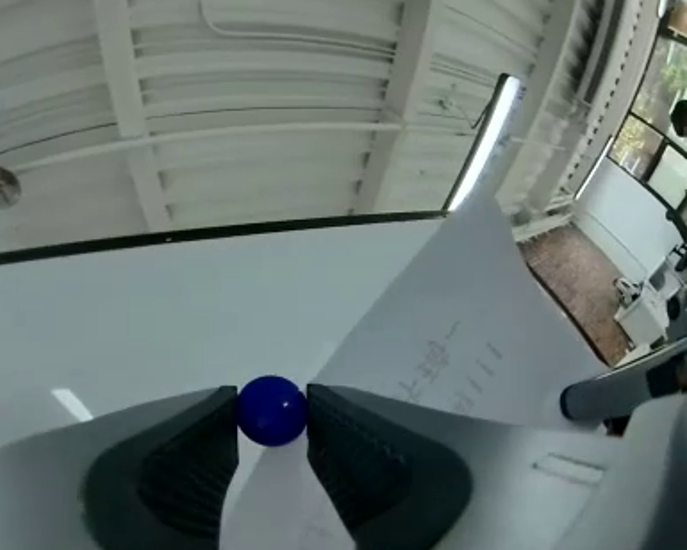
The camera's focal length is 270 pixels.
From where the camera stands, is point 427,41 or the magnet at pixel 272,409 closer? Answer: That would be the magnet at pixel 272,409.
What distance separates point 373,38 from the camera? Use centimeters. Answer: Its depth is about 122 cm.
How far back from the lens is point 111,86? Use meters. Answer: Depth: 0.64 m.
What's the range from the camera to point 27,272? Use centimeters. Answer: Maybe 15 cm.
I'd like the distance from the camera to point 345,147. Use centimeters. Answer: The camera is 170 cm from point 345,147.
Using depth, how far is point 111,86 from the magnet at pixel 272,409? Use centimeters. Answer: Estimated: 127 cm.
